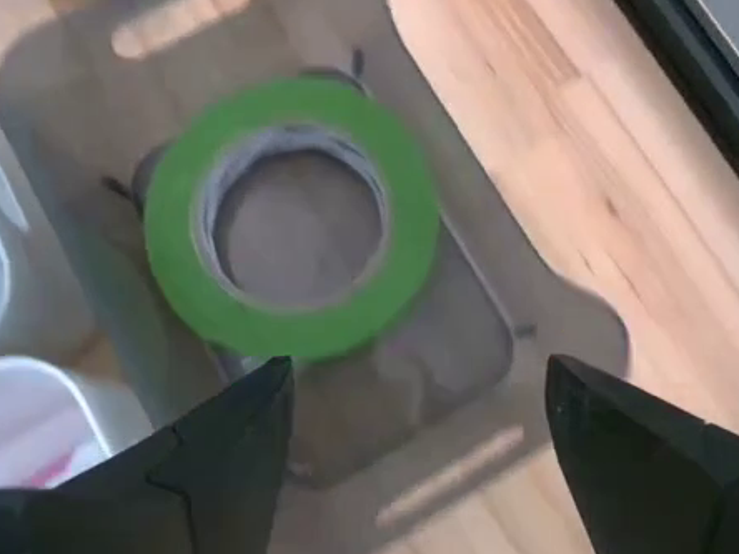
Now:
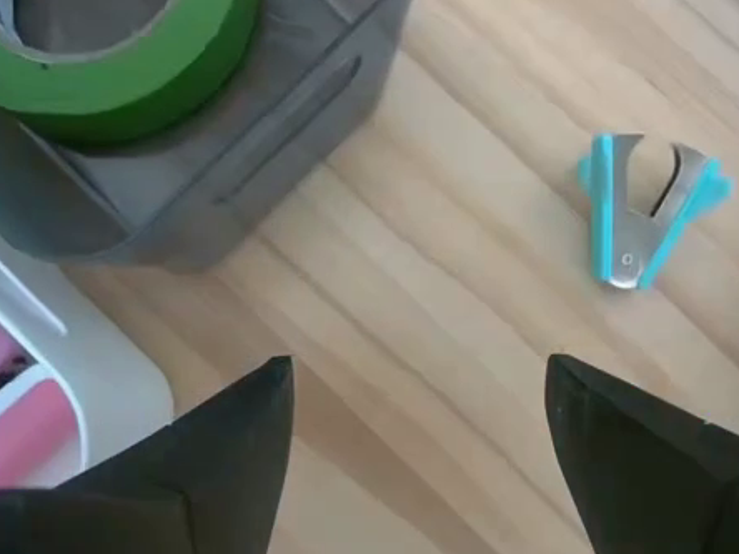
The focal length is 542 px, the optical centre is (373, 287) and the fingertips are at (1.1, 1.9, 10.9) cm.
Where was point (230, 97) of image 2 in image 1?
[373, 346]
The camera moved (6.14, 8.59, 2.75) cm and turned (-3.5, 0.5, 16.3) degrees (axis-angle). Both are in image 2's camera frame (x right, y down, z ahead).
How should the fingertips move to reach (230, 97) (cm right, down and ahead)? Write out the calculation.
Match in image 1: (373, 346)
Lens distortion: small
Corrected for the turn = (373, 346) rotated by (3.5, -0.5, -16.3) degrees = (380, 311)
Parallax in y = 311 − 97 = 214 px
Pixels from centre = 311 − 287 = 24 px
Depth = (focal length × move down − pixels from centre × move ahead) / parallax = (542 × 8.59 − 24 × 2.75) / 214 = (4655.78 − 66) / 214 = 4589.78 / 214 = 21.4 cm
Right of the camera = (x − centre x) × depth / focal length = (230 − 373) × 21.4 / 542 = -5.6 cm
Down from the camera = (y − centre y) × depth / focal length = (97 − 287) × 21.4 / 542 = -7.5 cm
Offset = (right, down, depth) − fingertips = (-5.6, -7.5, 21.4) − (1.1, 1.9, 10.9) = (-6.7, -9.4, 10.5) cm
Between the fingers? no
